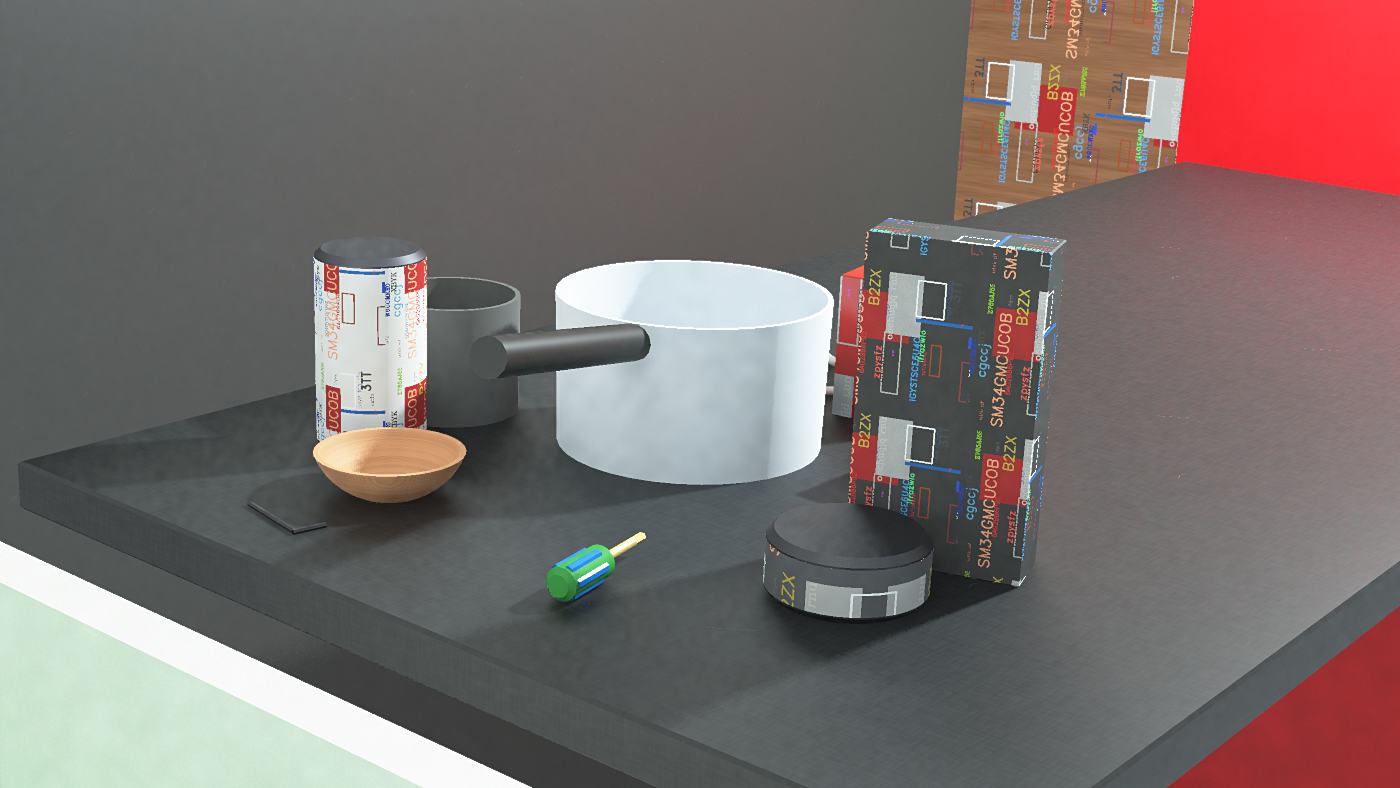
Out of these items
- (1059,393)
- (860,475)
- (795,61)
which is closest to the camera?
(860,475)

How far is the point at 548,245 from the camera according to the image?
75.99 inches

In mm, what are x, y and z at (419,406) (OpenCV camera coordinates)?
(-169, 8, 1182)

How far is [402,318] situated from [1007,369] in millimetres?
368

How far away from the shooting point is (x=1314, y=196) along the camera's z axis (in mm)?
2105

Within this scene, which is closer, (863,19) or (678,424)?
(678,424)

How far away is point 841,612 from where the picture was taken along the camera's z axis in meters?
0.96

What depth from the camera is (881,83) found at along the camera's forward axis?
7.623ft

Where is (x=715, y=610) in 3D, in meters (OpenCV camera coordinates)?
(0.008, 0.108, 0.979)

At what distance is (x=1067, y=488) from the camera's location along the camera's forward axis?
117.5 cm

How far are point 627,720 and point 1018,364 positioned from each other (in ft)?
0.92

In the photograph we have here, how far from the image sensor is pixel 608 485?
3.761 feet

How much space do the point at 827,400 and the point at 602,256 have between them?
712 millimetres

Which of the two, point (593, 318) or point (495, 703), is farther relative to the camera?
point (593, 318)

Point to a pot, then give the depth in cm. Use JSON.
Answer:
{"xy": [680, 374], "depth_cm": 113.2}

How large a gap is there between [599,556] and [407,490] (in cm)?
14.6

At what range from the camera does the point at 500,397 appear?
4.093 feet

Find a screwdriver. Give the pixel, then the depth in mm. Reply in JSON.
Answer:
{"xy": [586, 569], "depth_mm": 983}

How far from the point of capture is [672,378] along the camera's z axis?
1134 millimetres
